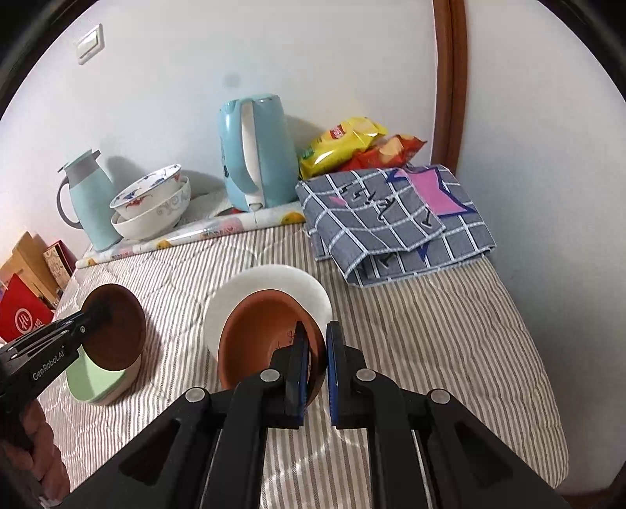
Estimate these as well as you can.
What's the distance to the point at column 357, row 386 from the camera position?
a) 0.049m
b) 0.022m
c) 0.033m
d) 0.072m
d

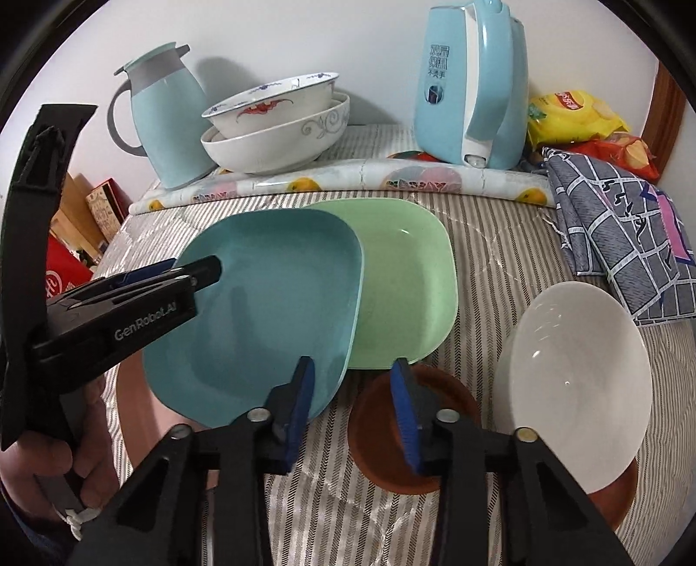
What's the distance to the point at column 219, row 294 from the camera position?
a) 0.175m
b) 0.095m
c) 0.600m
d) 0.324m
a

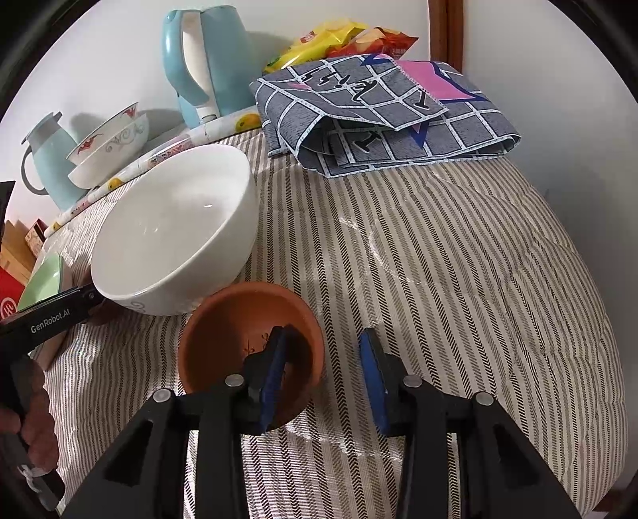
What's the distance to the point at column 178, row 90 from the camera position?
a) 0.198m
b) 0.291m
a

